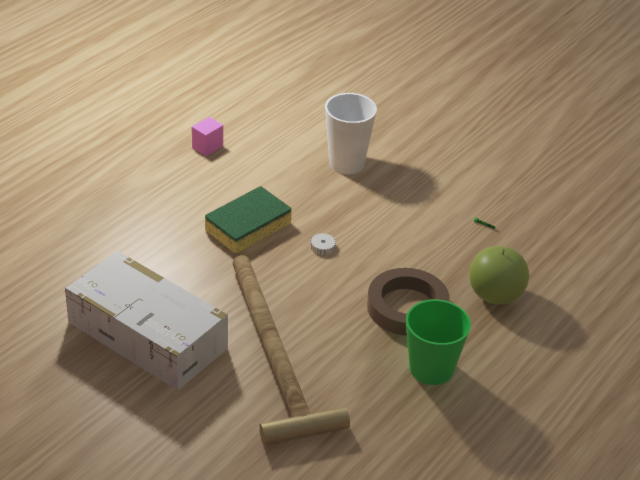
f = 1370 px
is the cup located at x=349, y=131 closer than 4 m to the camera
Options: Yes | No
Yes
How far away from the viewer does the hammer located at x=283, y=371 sit?
Options: 6.64 m | 0.90 m | 3.42 m | 1.76 m
1.76 m
The spot at pixel x=348, y=83 closer than 1 m to the lens?
Options: Yes | No
No
How far off is the spot at pixel x=263, y=295 from whoever took this picture?
Options: 5.31 m | 1.11 m | 1.87 m | 3.15 m
1.87 m
how far is it the spot at pixel x=193, y=306 to the hammer located at x=283, y=371
Options: 0.10 m | 0.22 m | 0.15 m | 0.33 m
0.15 m
What is the distance between the camera and the gear located at x=323, y=244?
Options: 1.97 m | 3.21 m | 5.22 m
1.97 m
What's the z-distance of the spot at pixel x=385, y=303 from the camera?
Options: 1.11 m | 0.39 m | 0.66 m | 1.86 m
1.86 m
How far is the spot at pixel x=406, y=279 from where the picture was taken?
Options: 1.91 m | 3.63 m
1.91 m
